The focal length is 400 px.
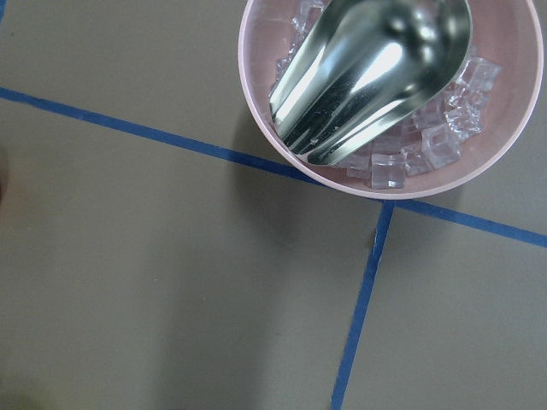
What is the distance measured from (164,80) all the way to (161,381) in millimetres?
268

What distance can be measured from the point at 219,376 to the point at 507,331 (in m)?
0.25

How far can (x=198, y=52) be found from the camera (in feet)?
1.20

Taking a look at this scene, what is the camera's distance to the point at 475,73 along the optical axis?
0.979 feet

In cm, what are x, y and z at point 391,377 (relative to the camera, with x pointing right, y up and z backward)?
(9.9, -14.7, -33.5)

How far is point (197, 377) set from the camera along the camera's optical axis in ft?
1.12

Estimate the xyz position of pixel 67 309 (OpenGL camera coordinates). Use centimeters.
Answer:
(-18.3, -9.4, -35.0)

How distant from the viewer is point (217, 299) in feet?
1.14

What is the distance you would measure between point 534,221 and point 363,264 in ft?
0.50

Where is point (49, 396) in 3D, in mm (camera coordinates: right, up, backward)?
(-197, -169, -343)

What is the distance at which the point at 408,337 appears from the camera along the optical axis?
1.107ft

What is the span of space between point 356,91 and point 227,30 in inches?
6.13

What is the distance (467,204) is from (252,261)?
0.20 meters

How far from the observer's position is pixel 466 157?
0.943 ft

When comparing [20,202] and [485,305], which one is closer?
[485,305]

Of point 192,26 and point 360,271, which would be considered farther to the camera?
point 192,26

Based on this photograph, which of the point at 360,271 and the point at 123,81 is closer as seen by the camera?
the point at 360,271

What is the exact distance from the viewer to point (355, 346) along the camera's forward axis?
33.8 cm

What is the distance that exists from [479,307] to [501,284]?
0.089ft

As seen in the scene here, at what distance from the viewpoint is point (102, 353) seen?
1.133 feet

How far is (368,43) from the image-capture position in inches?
10.88
